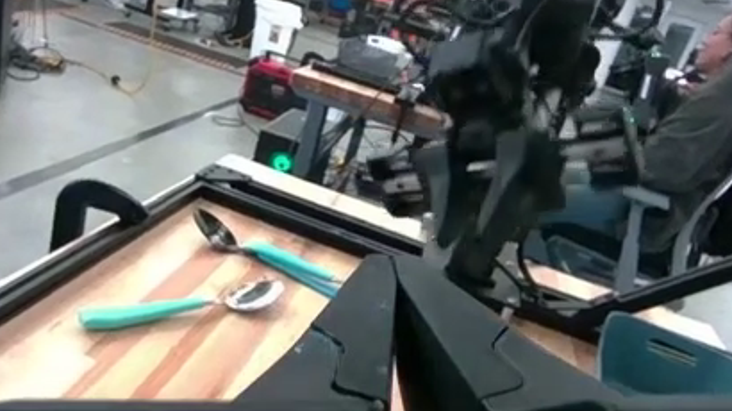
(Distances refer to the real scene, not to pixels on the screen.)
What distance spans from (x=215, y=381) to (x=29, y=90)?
3.544 meters

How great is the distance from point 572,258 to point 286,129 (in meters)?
1.202

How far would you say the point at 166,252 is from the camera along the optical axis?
615 millimetres

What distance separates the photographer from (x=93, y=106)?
133.68 inches

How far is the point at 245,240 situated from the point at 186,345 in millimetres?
208

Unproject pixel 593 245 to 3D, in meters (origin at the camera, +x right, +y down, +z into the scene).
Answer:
(0.697, 0.121, 1.809)

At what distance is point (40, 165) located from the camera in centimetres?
255.3

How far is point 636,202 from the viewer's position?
167.6 centimetres

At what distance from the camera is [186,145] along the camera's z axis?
324.0 cm

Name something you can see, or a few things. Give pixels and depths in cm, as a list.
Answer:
- seated person (722,124): 153.6 cm

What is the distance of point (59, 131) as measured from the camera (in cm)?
294.7

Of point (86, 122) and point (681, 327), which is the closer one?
point (681, 327)

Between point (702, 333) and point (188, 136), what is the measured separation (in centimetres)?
303.7

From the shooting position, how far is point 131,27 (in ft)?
17.114

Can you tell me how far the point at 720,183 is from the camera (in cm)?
166.8

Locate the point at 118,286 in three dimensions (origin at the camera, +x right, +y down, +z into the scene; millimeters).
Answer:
(-235, 77, 540)

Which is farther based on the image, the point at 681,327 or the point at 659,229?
the point at 659,229

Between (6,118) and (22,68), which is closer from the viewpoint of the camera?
(6,118)
